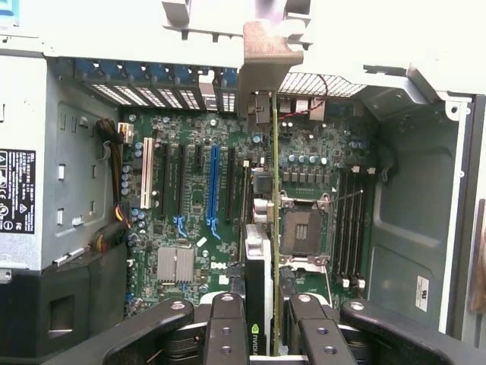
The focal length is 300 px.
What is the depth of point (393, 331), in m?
0.088
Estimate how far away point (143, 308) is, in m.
0.381
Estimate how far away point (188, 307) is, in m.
0.101
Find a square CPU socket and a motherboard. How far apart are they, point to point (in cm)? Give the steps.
Square CPU socket: pixel (302, 222), depth ≈ 38.1 cm
Motherboard: pixel (198, 175), depth ≈ 37.6 cm
Offset in the image plane ≈ 14.5 cm
Depth offset = 38.1 - 37.6 = 0.5 cm
Total distance = √(offset in the image plane² + depth offset²) = √(14.5² + 0.5²) = 14.5 cm
